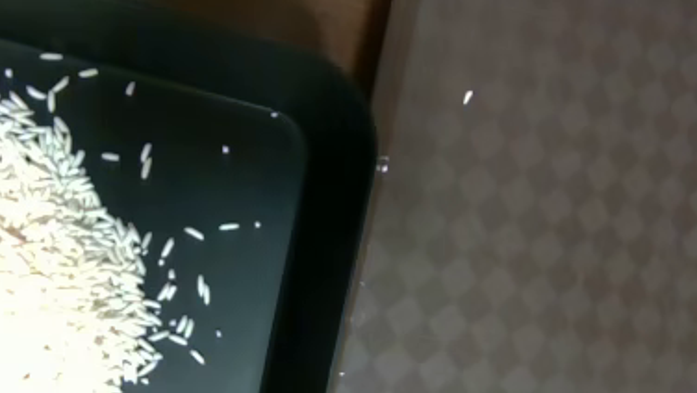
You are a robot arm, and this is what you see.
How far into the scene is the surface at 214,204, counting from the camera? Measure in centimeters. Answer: 19.7 cm.
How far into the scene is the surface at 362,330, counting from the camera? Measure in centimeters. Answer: 21.2 cm.
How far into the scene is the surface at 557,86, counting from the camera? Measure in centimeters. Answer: 23.9 cm.
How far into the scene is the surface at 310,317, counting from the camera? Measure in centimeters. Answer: 19.1 cm.
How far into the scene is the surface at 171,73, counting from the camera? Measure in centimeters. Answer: 18.9 cm.
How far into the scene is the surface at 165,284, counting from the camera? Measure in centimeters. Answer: 19.1 cm.
